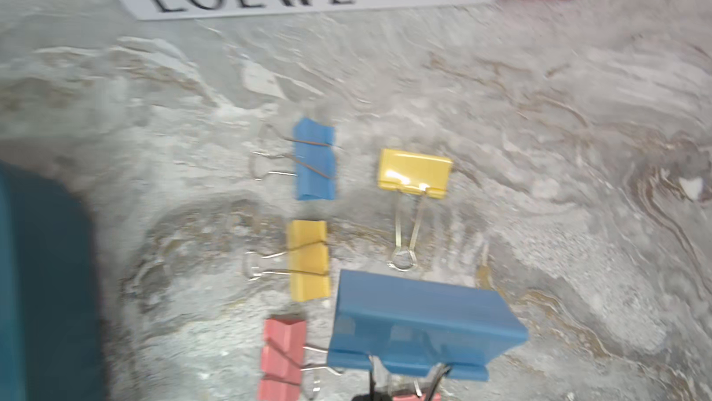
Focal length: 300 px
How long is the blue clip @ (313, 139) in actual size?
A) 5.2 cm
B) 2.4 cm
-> A)
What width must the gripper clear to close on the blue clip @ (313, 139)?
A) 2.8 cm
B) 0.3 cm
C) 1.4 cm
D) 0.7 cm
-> A)
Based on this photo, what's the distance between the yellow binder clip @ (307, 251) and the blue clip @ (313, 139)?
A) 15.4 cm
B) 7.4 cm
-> B)
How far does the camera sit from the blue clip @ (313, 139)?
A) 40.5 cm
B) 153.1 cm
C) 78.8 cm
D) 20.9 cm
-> D)
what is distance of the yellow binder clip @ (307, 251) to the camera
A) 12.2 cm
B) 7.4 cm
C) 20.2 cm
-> C)
